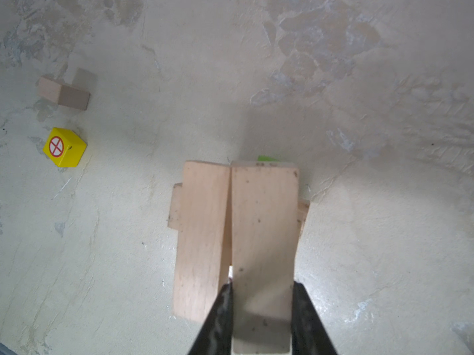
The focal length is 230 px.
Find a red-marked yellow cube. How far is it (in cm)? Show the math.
Position in the image: (64, 146)
Edge pixels: (56, 164), (72, 131)
Span in the image = sqrt((72 - 56)^2 + (164 - 131)^2) = 37 px
Real span ≈ 3.7 cm
Depth = focal length * real span / span in the image = 230 * 3.7 / 37 = 23.0 cm
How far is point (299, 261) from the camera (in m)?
0.202
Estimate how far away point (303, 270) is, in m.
0.201
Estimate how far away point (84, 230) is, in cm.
25.8
